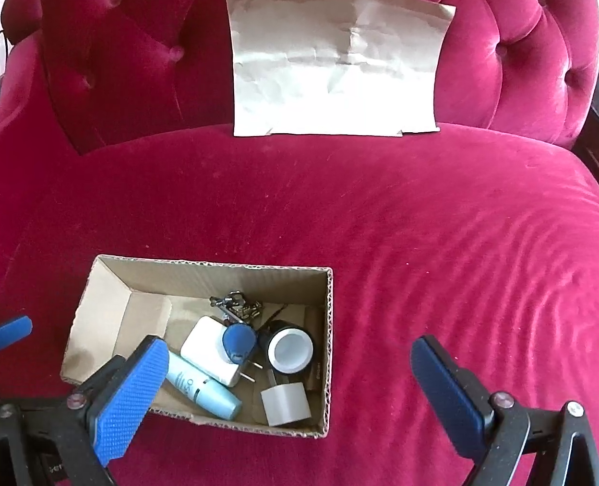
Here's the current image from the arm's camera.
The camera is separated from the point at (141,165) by 399 mm.
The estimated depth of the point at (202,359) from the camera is 216 mm.
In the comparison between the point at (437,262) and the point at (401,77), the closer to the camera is the point at (437,262).
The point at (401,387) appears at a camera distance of 223 mm.
